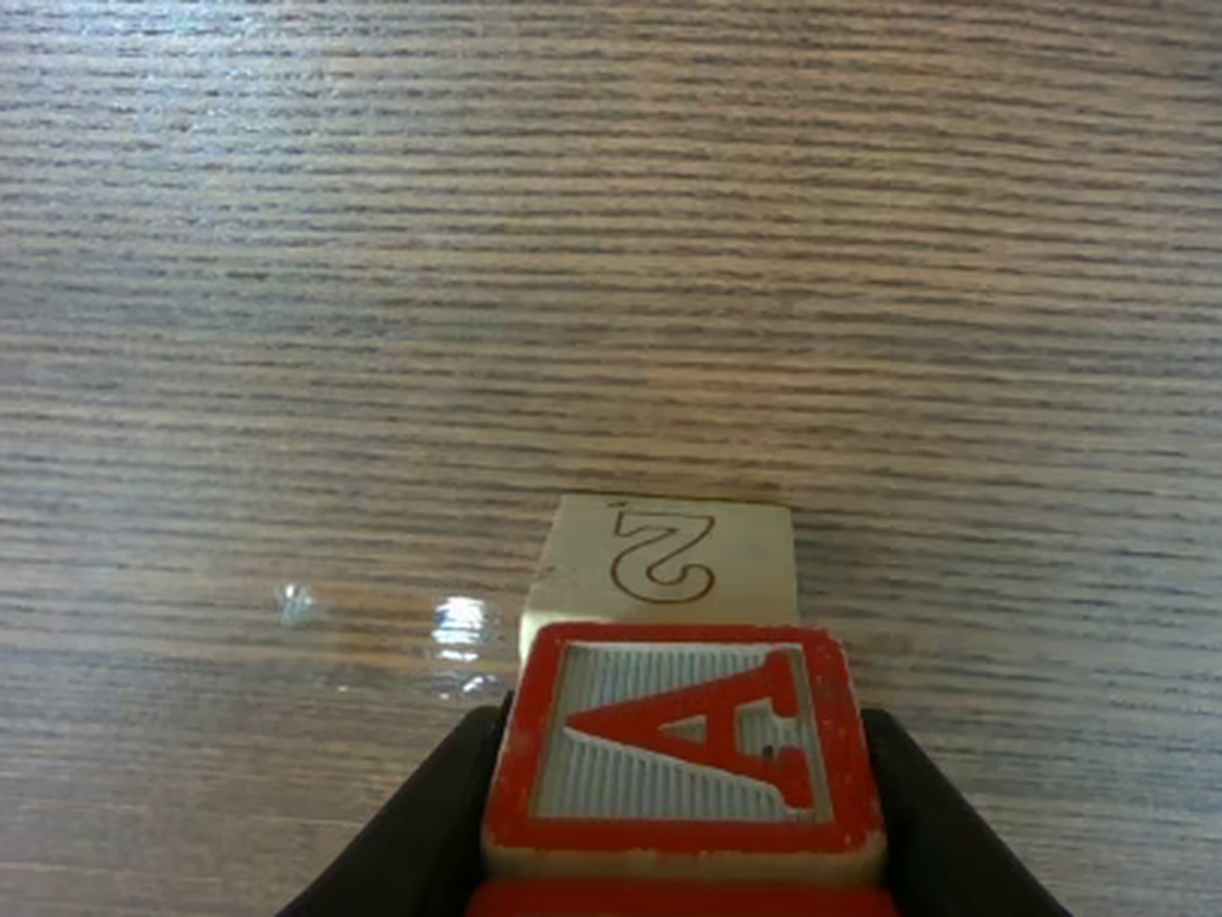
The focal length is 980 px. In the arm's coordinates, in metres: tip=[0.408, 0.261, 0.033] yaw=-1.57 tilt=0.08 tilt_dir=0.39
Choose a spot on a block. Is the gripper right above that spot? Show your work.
Block: at (680, 764)
Going straight down, the gripper lands at: (697, 546)
Offset right in the image ~ 0.000 m
Offset up in the image ~ 0.012 m (as if seen from straight overhead; perspective puts the point's pixel below the landing spot)
Image right, in the arm's axes = (cos(yaw), sin(yaw)) = (cos(-1.57), sin(-1.57)) = (0.001, -1.000)
Image up, in the arm's axes = (-sin(yaw), cos(yaw)) = (1.000, 0.001)
Move = offset right * image right + offset up * image up = 0.000 * (0.001, -1.000) + 0.012 * (1.000, 0.001) = (0.012, 0.000) m
Goal = tip + move = (0.408, 0.261) + (0.012, 0.000) = (0.420, 0.261) m
Distance to move = sqrt(0.012**2 + 0.000**2) = 0.012 m
Lined up (within 0.02 m)? 0.012 < 0.02, so yes
